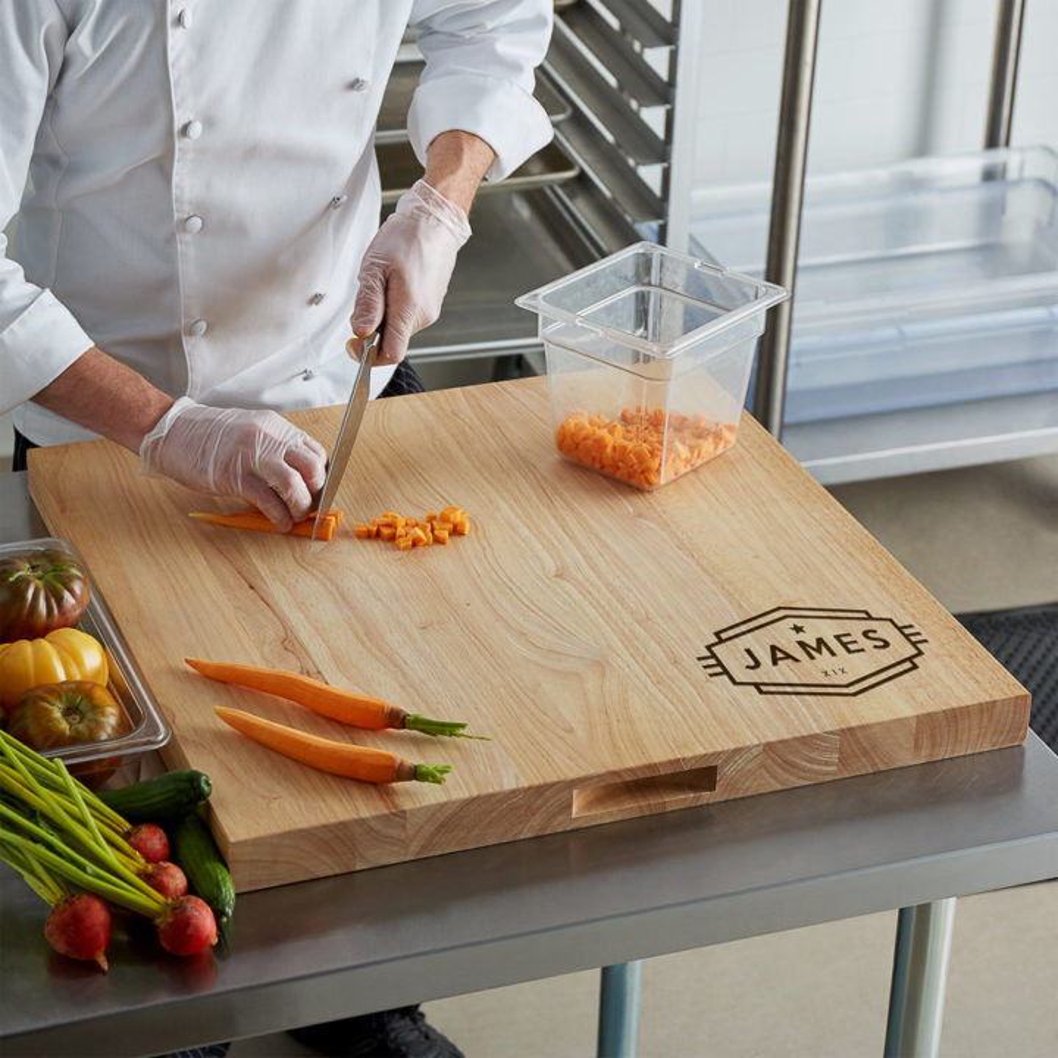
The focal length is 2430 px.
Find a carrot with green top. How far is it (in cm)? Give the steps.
Position in the image: (325, 697)
Edges: (184, 659), (478, 738)
Apparent span = sqrt((478 - 184)^2 + (738 - 659)^2) = 304 px
Real span ≈ 21.2 cm
Depth = focal length * real span / apparent span = 2430 * 21.2 / 304 = 169.5 cm
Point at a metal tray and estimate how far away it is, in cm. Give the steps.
Position in the image: (519, 180)
Edges: (379, 171), (579, 169)
Apparent span = sqrt((579 - 379)^2 + (171 - 169)^2) = 200 px
Real span ≈ 24.6 cm
Depth = focal length * real span / apparent span = 2430 * 24.6 / 200 = 298.9 cm
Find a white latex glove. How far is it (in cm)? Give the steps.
Position in the image: (238, 457)
Edges: (150, 432), (322, 482)
Apparent span = sqrt((322 - 150)^2 + (482 - 432)^2) = 179 px
Real span ≈ 14.0 cm
Depth = focal length * real span / apparent span = 2430 * 14.0 / 179 = 190.1 cm
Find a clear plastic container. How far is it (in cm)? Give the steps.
Position in the image: (648, 360)
Edges: (595, 469), (698, 260)
Apparent span = sqrt((698 - 595)^2 + (469 - 260)^2) = 233 px
Real span ≈ 19.1 cm
Depth = focal length * real span / apparent span = 2430 * 19.1 / 233 = 199.2 cm
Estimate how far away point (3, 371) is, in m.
1.93
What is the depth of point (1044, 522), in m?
3.41
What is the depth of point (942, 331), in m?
3.24
